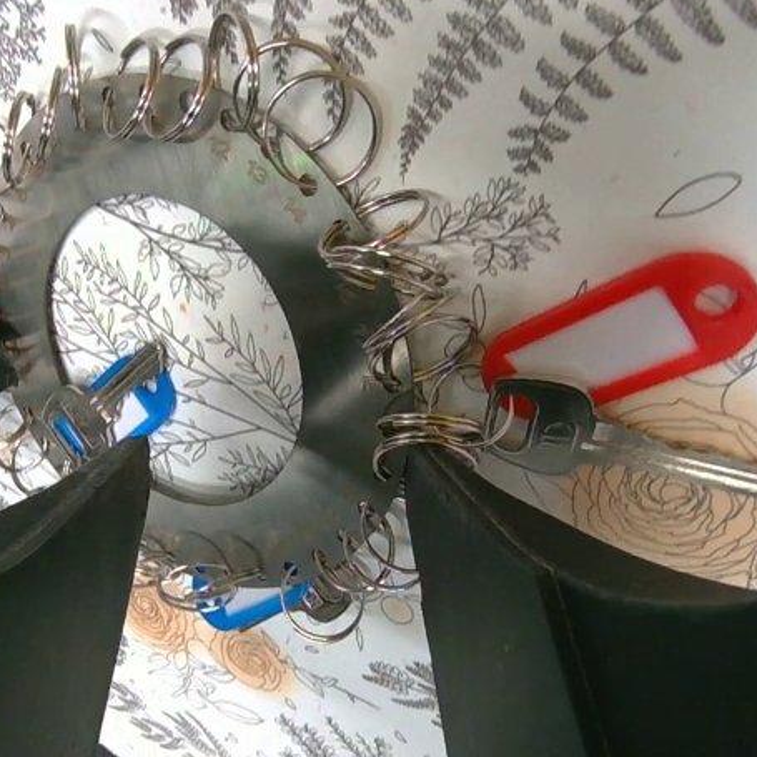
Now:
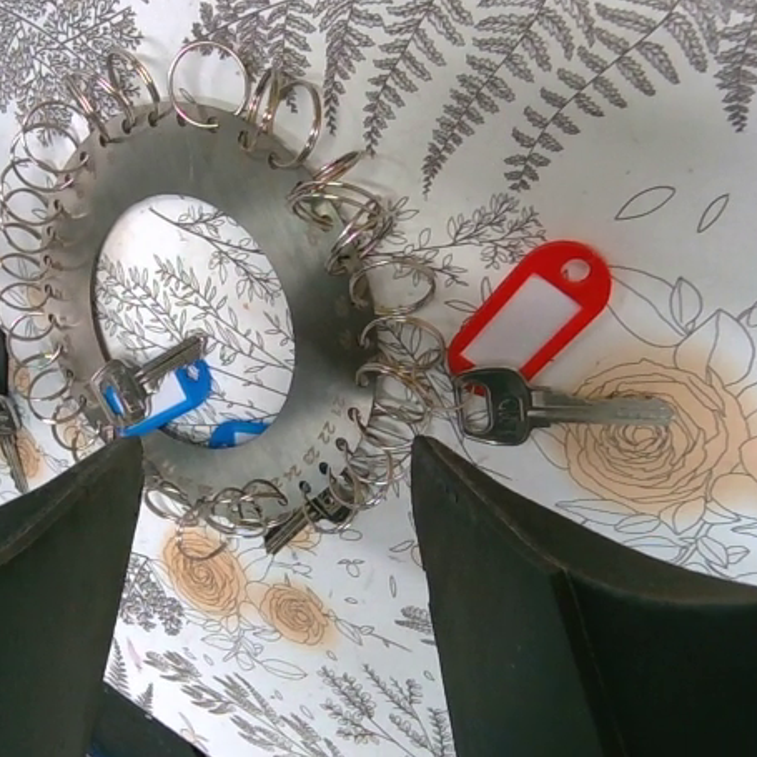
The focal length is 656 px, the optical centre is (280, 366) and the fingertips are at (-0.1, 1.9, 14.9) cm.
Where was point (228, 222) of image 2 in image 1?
[158, 204]
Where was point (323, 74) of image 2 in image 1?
[271, 12]
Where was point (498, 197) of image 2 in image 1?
[497, 182]
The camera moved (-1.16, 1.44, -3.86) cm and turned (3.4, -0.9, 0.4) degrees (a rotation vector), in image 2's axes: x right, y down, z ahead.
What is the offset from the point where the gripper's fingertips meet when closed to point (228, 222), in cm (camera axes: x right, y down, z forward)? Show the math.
In image 1: (158, 204)
Lens distortion: small
Without the rotation = (158, 204) rotated by (-3.4, 0.9, -0.4) degrees = (169, 246)
Shift in x = 169 − 228 = -59 px
Pixels from centre = 169 − 280 = -111 px
Depth = (focal length × move right − pixels from centre × move ahead) ÷ shift = (656 × (-1.16) − (-111) × (-3.86)) ÷ (-59) = (-760.96 − 428.46) ÷ (-59) = -1189.42 ÷ (-59) = 20.2 cm
Right of the camera = (x − centre x) × depth ÷ focal length = (228 − 280) × 20.2 ÷ 656 = -1.6 cm
Down from the camera = (y − centre y) × depth ÷ focal length = (222 − 366) × 20.2 ÷ 656 = -4.4 cm
From the fingertips = (right, down, depth) − fingertips = (-1.6, -4.4, 20.2) − (-0.1, 1.9, 14.9) = (-1.5, -6.3, 5.3) cm
Between the fingers? no
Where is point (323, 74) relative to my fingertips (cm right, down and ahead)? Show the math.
In image 1: (271, 12)
Lens distortion: small
Without the rotation = (271, 12) rotated by (-3.4, 0.9, -0.4) degrees = (279, 61)
Shift in x = 279 − 323 = -44 px
Pixels from centre = 279 − 280 = -1 px
Depth = (focal length × move right − pixels from centre × move ahead) ÷ shift = (656 × (-1.16) − (-1) × (-3.86)) ÷ (-44) = (-760.96 − 3.86) ÷ (-44) = -764.82 ÷ (-44) = 17.4 cm
Right of the camera = (x − centre x) × depth ÷ focal length = (323 − 280) × 17.4 ÷ 656 = 1.1 cm
Down from the camera = (y − centre y) × depth ÷ focal length = (74 − 366) × 17.4 ÷ 656 = -7.7 cm
From the fingertips = (right, down, depth) − fingertips = (1.1, -7.7, 17.4) − (-0.1, 1.9, 14.9) = (1.2, -9.6, 2.5) cm
Between the fingers? no
